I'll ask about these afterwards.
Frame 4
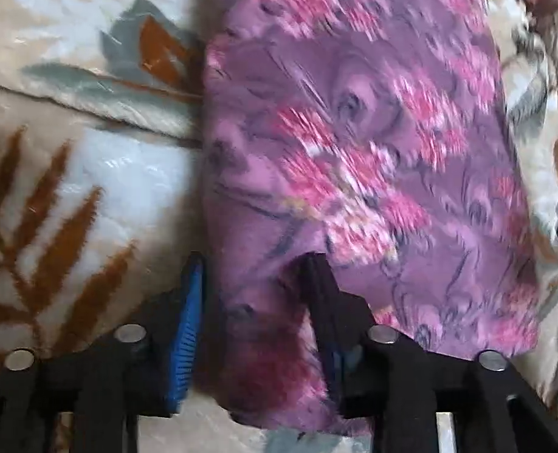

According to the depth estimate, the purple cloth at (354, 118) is 0.15 m from the camera.
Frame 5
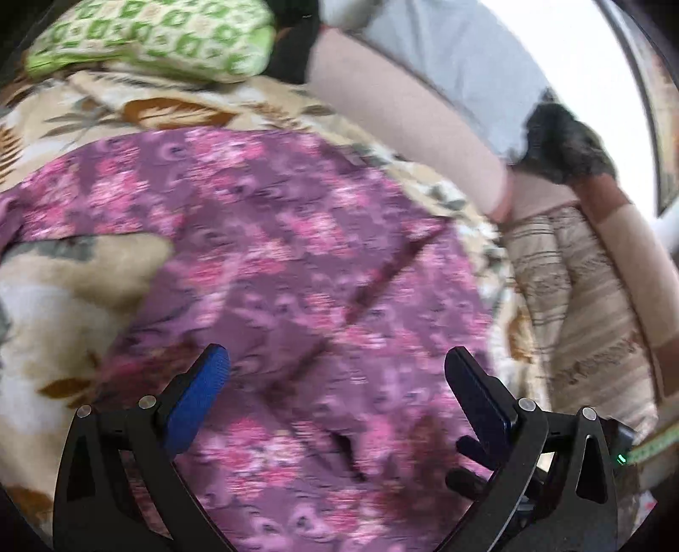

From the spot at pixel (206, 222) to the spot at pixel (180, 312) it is 0.09 m.
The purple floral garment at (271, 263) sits 0.22 m from the camera.
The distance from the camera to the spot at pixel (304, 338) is 0.19 m.
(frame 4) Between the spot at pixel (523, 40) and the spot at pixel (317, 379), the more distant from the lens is the spot at pixel (523, 40).
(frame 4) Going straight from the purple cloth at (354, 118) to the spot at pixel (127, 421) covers 0.14 m.
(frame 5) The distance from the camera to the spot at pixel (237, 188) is 0.20 m.
